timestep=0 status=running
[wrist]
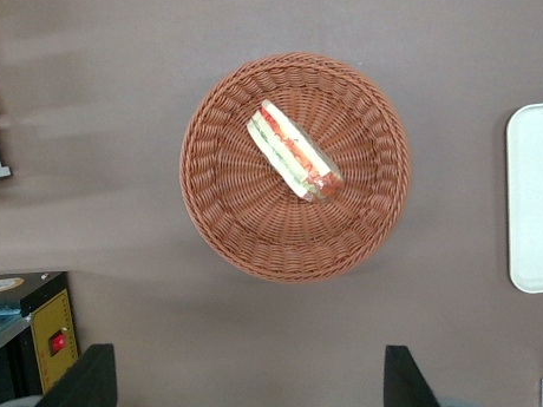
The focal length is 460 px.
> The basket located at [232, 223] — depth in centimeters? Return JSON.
{"result_cm": 63.7}
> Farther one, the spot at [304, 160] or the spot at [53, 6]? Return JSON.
{"result": "spot at [53, 6]"}
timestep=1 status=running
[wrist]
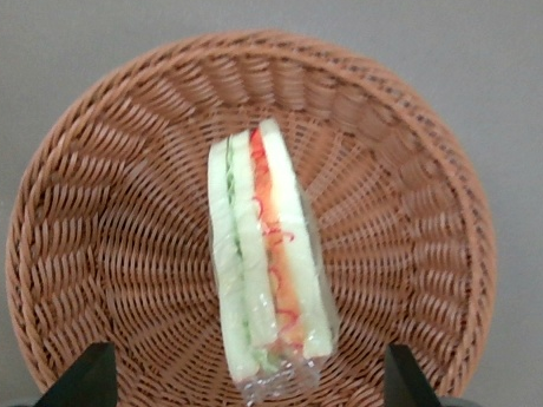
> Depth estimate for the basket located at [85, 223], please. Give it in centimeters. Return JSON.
{"result_cm": 30.9}
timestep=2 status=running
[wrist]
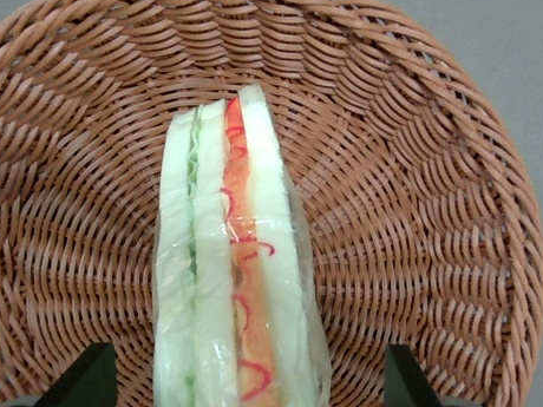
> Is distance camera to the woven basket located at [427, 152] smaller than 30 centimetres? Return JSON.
{"result": true}
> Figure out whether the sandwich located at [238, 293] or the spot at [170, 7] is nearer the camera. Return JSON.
{"result": "sandwich located at [238, 293]"}
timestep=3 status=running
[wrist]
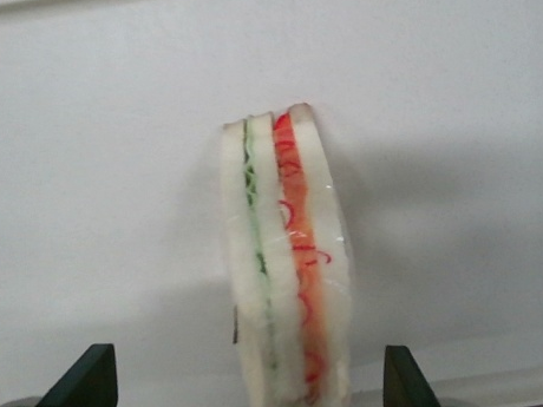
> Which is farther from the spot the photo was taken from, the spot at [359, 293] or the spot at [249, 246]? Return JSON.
{"result": "spot at [359, 293]"}
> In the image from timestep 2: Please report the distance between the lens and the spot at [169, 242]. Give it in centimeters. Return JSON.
{"result_cm": 15.8}
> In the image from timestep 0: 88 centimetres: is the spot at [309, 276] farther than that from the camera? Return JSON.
{"result": false}
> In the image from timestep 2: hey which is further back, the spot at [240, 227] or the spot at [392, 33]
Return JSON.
{"result": "spot at [392, 33]"}
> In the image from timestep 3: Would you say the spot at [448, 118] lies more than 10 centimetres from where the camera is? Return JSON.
{"result": true}
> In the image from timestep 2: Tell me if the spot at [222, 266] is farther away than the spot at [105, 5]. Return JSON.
{"result": false}
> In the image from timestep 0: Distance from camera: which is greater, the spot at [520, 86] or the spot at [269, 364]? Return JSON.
{"result": "spot at [269, 364]"}
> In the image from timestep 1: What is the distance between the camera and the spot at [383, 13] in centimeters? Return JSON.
{"result_cm": 31.1}
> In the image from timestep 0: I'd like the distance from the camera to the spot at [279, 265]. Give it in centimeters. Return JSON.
{"result_cm": 62.1}
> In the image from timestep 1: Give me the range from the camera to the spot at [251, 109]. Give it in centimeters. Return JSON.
{"result_cm": 30.6}
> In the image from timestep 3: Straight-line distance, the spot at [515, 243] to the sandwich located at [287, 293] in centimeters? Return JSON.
{"result_cm": 15.1}
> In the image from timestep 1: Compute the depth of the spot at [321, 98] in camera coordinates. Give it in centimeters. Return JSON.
{"result_cm": 28.4}
